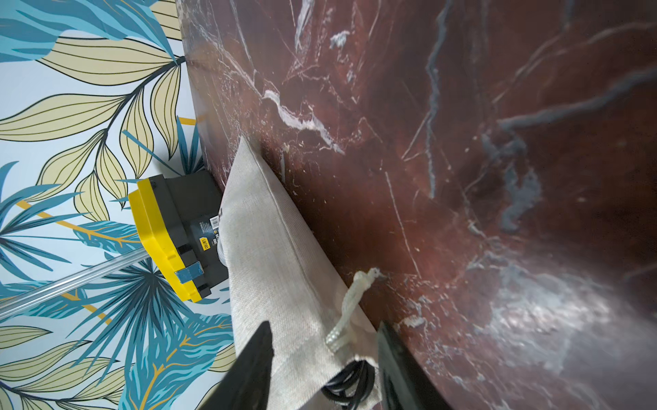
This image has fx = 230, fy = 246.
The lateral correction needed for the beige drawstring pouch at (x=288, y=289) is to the left.
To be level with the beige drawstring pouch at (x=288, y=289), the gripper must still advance 45 mm.
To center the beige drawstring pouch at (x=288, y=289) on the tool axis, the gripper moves 23 mm left and 24 mm down.
